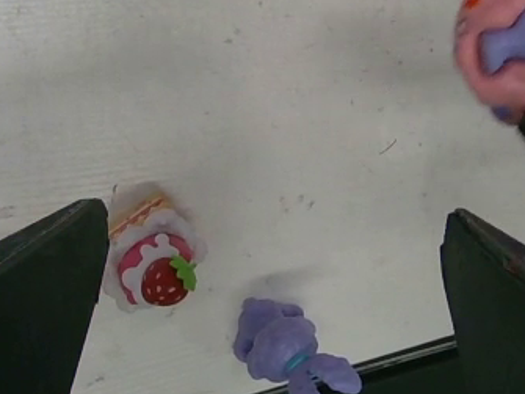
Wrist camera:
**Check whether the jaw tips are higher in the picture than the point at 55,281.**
yes

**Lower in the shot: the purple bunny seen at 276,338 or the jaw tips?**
the purple bunny seen at 276,338

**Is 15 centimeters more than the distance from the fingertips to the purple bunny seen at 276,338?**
no

